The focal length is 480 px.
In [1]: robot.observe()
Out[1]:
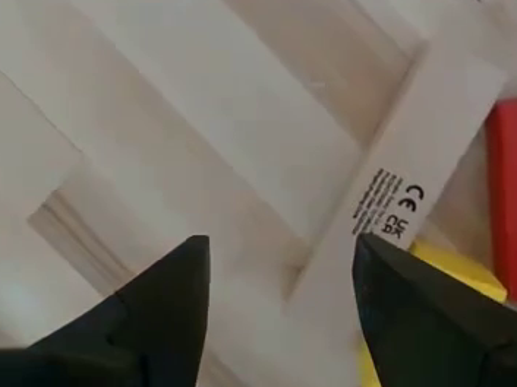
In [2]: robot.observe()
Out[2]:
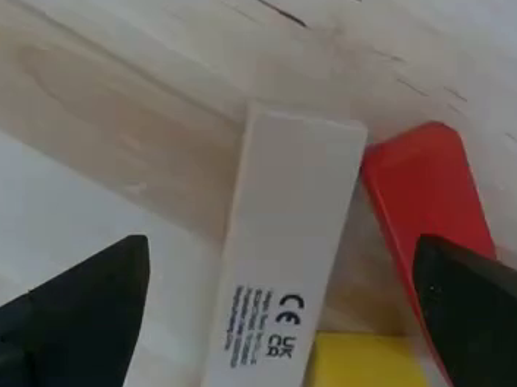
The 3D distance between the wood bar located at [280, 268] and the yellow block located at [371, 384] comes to 45 millimeters.
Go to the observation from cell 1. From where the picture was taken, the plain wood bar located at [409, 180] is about 178 millimeters away.
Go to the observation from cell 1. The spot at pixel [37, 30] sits 190 millimeters from the camera.
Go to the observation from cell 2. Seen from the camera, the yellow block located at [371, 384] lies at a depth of 139 millimeters.
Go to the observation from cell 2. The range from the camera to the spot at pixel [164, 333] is 153 millimeters.
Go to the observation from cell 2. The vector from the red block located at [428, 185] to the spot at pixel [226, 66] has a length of 61 millimeters.
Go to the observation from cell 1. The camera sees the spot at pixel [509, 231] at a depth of 178 millimeters.
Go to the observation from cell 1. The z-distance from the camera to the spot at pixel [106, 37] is 189 millimeters.
